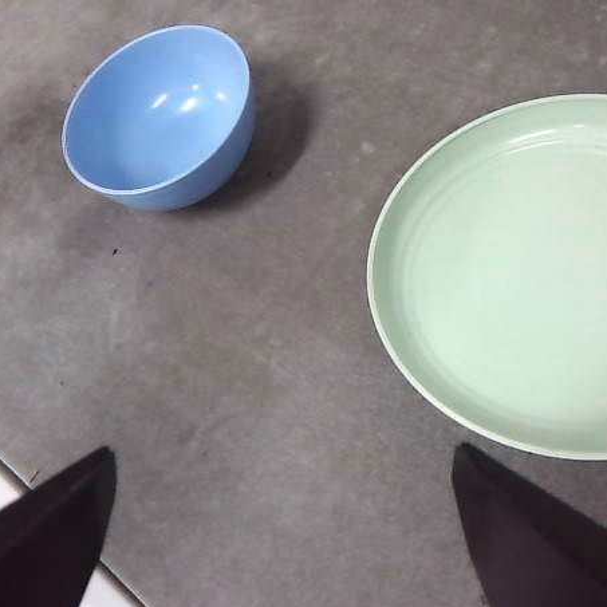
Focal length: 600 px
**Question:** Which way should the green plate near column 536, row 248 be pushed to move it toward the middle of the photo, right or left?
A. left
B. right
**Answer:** A. left

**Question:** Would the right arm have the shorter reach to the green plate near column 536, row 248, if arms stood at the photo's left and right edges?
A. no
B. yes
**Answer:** B. yes

